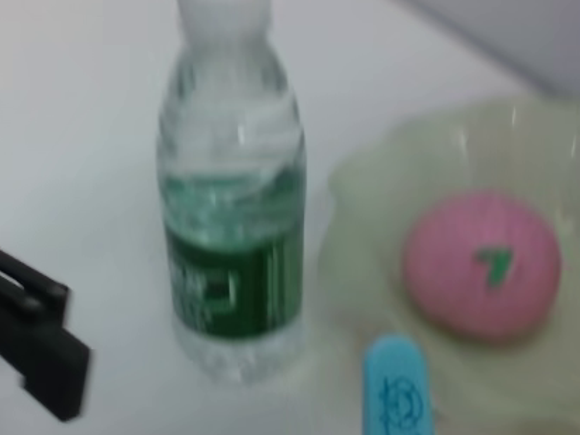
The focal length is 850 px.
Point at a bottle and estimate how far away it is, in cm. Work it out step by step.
Location: (231, 145)
Endpoints: (158, 166), (304, 166)
Span in pixels = 304 − 158 = 146 px
Actual span ≈ 5.6 cm
Depth = focal length × actual span / span in pixels = 850 × 5.6 / 146 = 32.6 cm
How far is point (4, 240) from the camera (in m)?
0.47
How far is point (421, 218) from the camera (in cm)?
38.8
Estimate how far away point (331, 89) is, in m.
0.56
